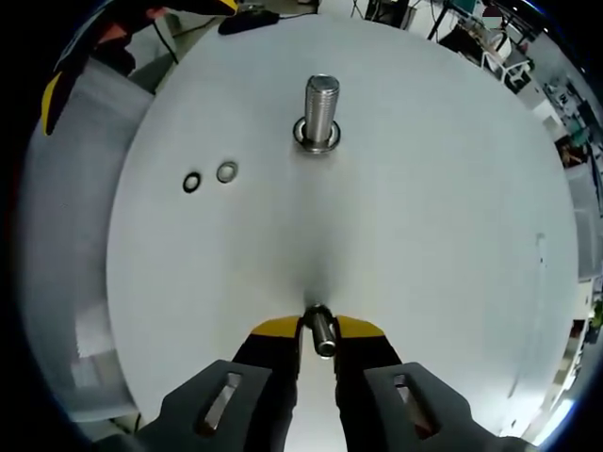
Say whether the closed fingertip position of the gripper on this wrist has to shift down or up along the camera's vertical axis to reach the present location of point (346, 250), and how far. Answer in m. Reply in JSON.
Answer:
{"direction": "up", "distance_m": 0.048}

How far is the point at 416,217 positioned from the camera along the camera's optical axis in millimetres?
146

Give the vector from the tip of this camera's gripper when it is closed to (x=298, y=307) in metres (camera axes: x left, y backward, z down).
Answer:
(0.012, -0.006, -0.008)

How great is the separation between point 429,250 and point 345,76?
0.652 ft

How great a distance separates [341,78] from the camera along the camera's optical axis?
172 mm

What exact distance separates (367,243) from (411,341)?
9.0cm

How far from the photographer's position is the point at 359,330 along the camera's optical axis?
0.286 ft

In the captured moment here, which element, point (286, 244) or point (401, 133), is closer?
point (286, 244)

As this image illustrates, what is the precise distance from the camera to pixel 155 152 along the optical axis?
152 mm

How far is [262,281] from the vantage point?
0.440ft

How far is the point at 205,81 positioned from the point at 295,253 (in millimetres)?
235

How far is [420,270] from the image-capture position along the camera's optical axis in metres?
0.138

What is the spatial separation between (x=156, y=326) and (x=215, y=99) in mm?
232

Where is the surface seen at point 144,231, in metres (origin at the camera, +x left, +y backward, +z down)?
(0.152, -0.137, 0.001)

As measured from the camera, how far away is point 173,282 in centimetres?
13.1

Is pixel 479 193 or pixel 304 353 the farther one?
pixel 479 193

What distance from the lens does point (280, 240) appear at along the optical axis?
0.139 meters

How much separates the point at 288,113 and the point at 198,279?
0.526 feet

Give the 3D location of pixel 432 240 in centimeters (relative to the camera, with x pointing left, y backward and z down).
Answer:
(-10.1, -14.3, 0.9)

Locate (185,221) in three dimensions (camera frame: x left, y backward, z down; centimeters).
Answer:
(10.1, -14.0, -0.7)

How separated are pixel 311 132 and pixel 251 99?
9.3 cm

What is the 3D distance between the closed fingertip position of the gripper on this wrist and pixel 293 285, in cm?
2.9

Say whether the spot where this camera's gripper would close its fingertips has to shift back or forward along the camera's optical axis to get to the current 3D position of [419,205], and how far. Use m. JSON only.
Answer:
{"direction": "forward", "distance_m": 0.022}

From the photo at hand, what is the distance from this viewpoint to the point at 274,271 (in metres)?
0.135
